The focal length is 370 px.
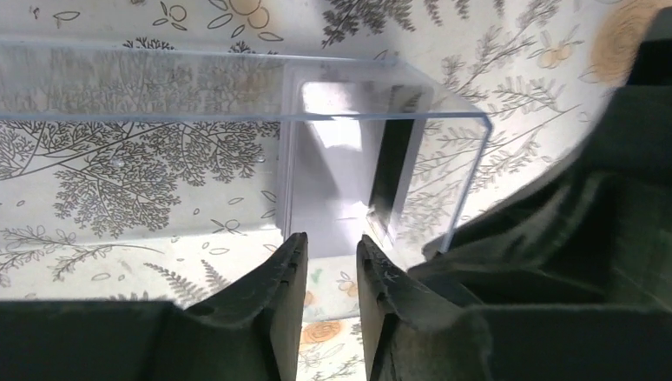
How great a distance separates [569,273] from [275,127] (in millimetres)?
127

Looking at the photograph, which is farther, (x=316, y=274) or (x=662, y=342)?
(x=316, y=274)

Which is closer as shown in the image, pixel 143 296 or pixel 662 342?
pixel 662 342

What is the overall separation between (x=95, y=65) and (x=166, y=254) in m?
0.097

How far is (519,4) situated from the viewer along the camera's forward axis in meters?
0.168

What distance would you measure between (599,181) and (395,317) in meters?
0.040

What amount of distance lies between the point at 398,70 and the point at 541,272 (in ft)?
0.362

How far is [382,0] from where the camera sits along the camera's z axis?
0.496 feet

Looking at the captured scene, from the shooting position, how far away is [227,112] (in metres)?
0.159

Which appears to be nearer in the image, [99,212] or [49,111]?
[49,111]

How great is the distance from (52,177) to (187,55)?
0.256 ft

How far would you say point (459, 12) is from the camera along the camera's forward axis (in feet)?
0.533

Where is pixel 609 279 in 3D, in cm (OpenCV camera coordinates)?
(5.2, 1.7, 7.0)

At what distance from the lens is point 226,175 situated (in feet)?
0.576

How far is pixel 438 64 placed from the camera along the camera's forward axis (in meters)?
0.174

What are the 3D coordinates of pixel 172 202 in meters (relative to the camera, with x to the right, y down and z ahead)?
(-0.077, 0.006, 0.176)

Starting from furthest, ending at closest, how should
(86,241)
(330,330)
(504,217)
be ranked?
1. (330,330)
2. (86,241)
3. (504,217)

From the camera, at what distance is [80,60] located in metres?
0.134

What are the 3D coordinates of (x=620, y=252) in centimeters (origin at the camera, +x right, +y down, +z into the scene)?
(4.9, 1.1, 6.3)

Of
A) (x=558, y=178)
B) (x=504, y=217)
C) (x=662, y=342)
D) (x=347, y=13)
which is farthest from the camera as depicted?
(x=347, y=13)

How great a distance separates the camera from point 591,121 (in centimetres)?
22.2

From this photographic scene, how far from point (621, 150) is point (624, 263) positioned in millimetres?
22

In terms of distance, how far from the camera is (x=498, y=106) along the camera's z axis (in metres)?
0.197
